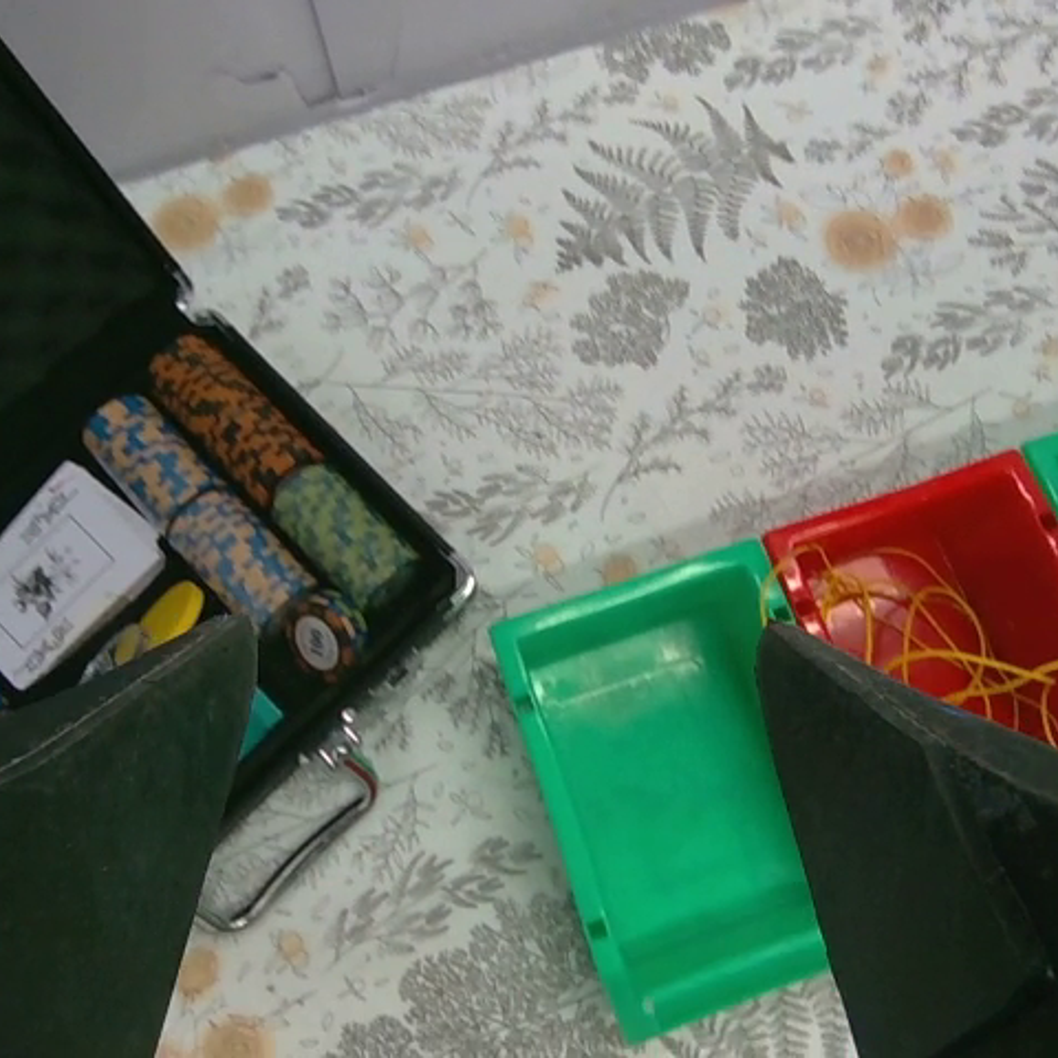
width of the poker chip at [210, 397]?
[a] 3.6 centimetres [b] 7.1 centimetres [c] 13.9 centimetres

[a]

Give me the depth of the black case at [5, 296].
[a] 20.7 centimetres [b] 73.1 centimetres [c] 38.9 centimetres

[c]

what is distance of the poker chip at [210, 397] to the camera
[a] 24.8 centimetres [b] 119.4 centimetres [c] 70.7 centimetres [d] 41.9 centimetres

[d]

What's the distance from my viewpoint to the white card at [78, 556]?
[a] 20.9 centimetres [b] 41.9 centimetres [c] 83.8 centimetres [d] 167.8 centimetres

[b]

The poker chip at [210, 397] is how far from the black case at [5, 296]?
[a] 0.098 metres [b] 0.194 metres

[a]

